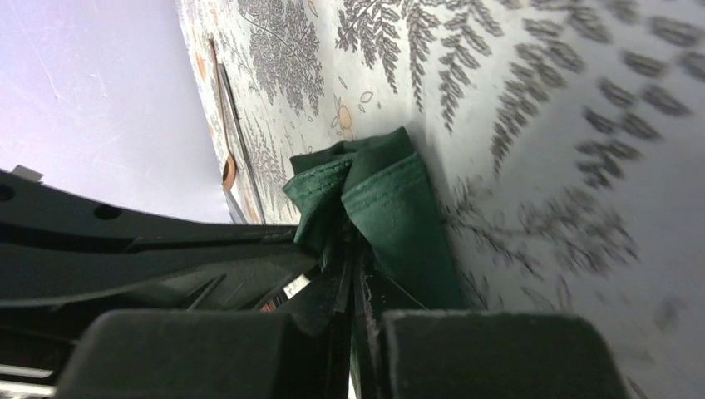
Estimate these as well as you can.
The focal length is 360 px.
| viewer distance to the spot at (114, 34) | 23.0 in |
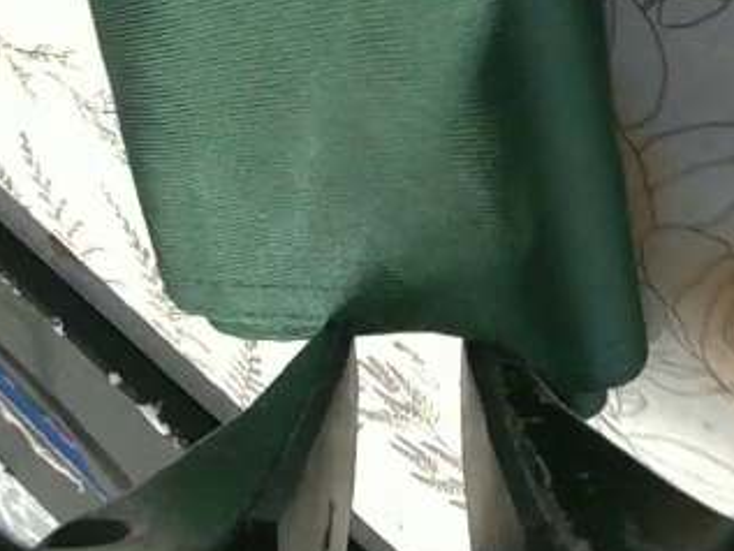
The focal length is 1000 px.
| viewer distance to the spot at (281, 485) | 3.5 in |
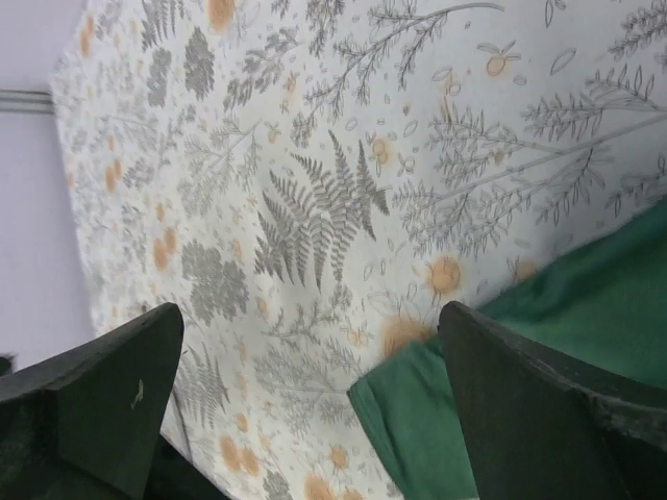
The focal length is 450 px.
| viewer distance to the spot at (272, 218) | 13.9 in |
